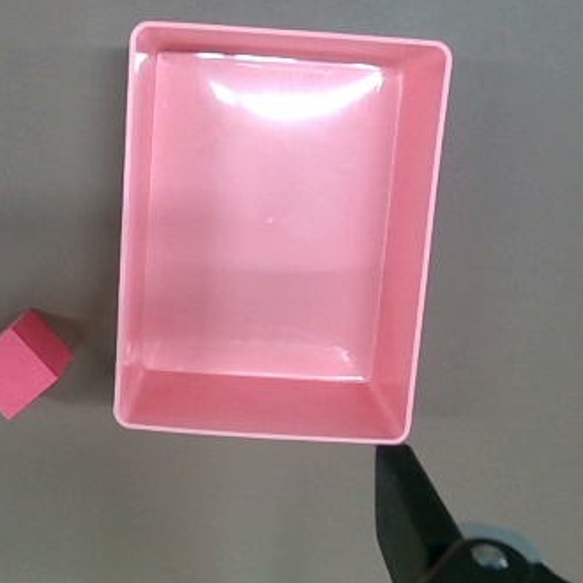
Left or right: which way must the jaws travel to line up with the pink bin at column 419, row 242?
right

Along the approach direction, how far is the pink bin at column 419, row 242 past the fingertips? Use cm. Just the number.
38.3

